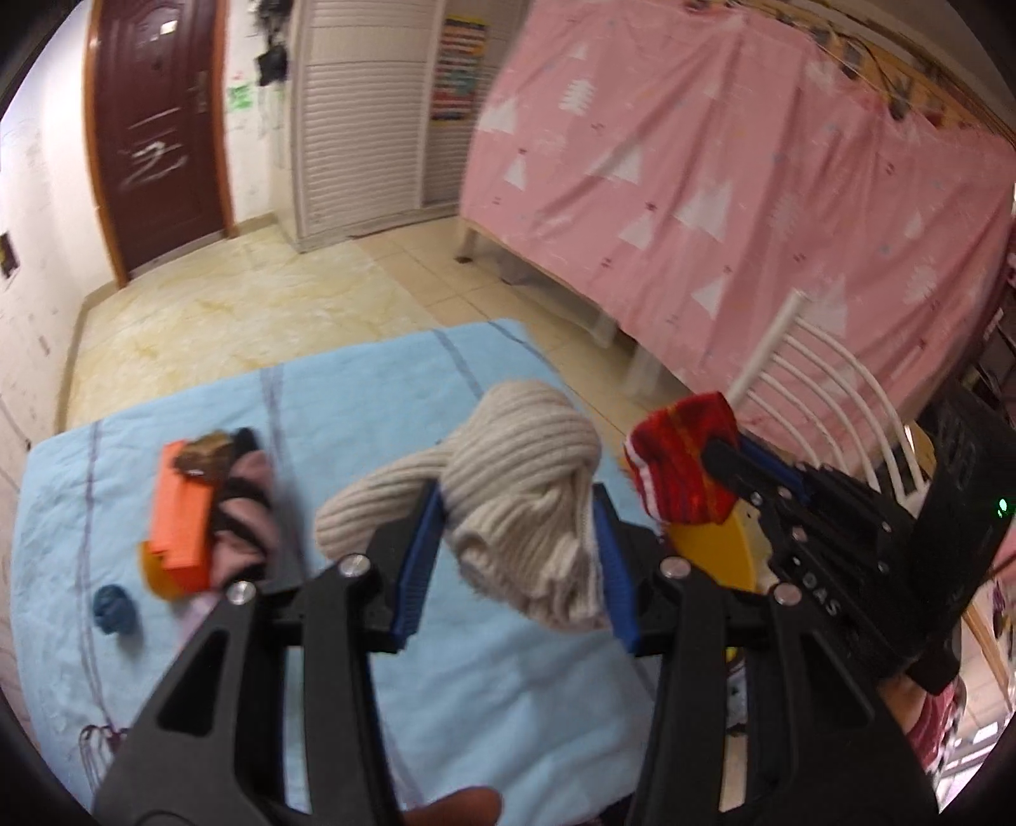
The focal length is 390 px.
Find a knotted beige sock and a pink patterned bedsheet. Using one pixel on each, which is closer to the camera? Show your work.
Knotted beige sock: pixel (513, 474), depth ≈ 10.1 cm
Pink patterned bedsheet: pixel (693, 168), depth ≈ 103.2 cm
Compare the depths: 10.1 < 103.2
Closer: knotted beige sock
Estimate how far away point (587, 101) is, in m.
1.128
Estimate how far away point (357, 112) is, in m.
1.436
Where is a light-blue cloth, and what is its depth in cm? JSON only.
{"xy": [524, 710], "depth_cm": 16.6}
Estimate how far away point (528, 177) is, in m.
1.414
